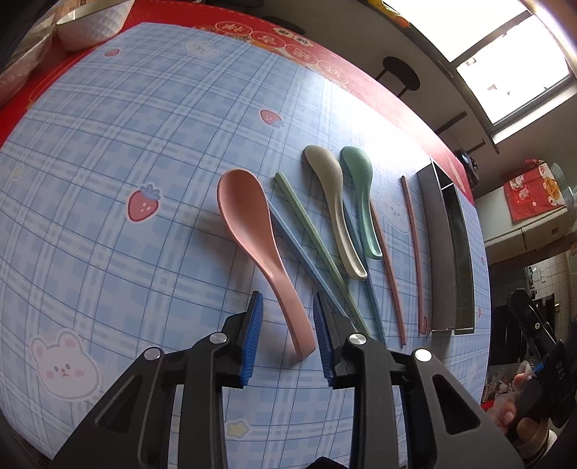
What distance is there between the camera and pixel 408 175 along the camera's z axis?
0.32m

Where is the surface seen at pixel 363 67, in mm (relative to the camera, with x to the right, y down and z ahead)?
(421, -949, 897)

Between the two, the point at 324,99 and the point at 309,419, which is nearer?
the point at 309,419

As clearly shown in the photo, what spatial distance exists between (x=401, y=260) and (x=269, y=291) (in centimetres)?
17.0

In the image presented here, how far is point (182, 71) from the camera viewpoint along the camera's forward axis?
0.18 m

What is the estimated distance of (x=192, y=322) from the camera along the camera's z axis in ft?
0.42

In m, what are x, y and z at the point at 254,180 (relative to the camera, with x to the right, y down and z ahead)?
(-0.024, -0.043, 0.157)

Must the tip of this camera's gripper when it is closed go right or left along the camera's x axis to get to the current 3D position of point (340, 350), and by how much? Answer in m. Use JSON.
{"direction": "right", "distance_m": 0.021}

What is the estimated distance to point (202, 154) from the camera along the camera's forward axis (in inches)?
6.59

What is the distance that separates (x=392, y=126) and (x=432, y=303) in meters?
0.33

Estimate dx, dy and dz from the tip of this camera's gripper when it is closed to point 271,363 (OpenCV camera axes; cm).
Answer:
(-1.1, 5.4, 1.2)

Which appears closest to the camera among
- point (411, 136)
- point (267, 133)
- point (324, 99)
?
point (267, 133)

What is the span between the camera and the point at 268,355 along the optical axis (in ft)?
0.47

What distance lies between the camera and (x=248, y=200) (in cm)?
15.7

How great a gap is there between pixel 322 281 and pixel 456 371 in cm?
33.9

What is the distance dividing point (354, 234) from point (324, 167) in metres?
0.07

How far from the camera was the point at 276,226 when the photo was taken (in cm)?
17.9

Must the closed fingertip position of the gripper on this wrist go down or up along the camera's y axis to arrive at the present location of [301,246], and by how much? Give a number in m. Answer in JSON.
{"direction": "up", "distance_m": 0.029}

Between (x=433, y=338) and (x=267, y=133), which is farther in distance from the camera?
(x=433, y=338)

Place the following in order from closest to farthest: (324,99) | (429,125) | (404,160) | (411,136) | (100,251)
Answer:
(100,251), (324,99), (404,160), (411,136), (429,125)

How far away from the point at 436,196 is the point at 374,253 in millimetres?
191

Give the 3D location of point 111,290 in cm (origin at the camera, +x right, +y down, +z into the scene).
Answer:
(-11.5, 3.3, 10.9)

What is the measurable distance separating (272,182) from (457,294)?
33.6cm

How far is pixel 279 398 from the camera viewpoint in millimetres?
136

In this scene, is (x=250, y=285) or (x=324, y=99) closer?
(x=250, y=285)

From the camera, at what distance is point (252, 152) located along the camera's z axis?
0.19m

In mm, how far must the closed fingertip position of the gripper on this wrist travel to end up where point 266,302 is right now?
31
